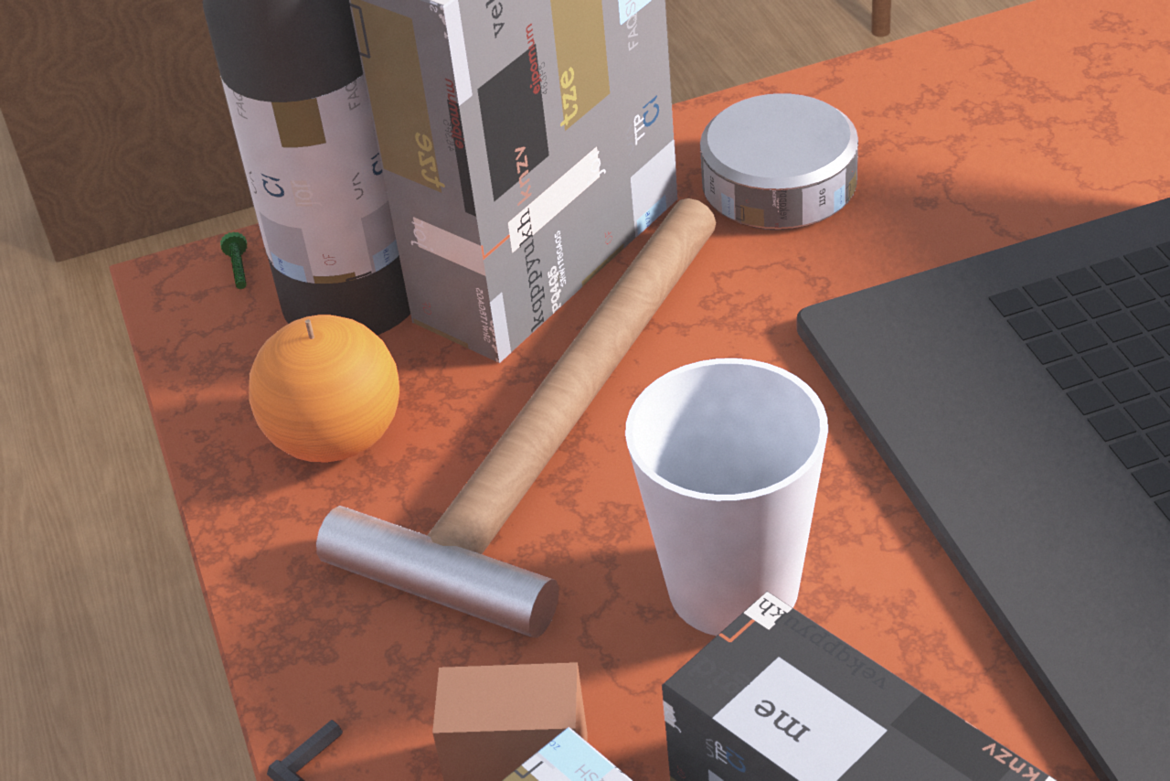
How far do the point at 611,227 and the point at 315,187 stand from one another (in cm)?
16.7

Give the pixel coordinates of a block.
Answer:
(503, 716)

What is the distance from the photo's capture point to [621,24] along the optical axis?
0.92 meters

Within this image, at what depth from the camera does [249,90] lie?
86.5 centimetres

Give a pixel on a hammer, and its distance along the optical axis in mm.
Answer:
[518, 458], 861 mm

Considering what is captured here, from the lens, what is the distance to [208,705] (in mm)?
1978

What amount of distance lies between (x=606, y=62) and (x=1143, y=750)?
413 millimetres

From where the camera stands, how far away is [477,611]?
80.9 cm

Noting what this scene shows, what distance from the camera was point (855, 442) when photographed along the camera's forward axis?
88.3cm

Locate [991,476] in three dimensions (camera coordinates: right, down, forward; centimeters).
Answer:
(18.4, 3.9, 84.3)

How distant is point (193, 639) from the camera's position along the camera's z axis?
2.05 meters

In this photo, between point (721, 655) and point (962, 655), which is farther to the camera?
point (962, 655)

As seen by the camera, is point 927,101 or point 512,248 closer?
point 512,248

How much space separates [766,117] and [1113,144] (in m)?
0.20

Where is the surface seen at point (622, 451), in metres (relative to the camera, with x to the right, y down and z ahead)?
(0.018, 0.029, 0.892)

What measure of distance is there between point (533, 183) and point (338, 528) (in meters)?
0.20

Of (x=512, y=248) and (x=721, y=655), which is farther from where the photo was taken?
(x=512, y=248)

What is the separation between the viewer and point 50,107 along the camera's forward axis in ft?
7.88

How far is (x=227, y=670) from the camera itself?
81.6 centimetres
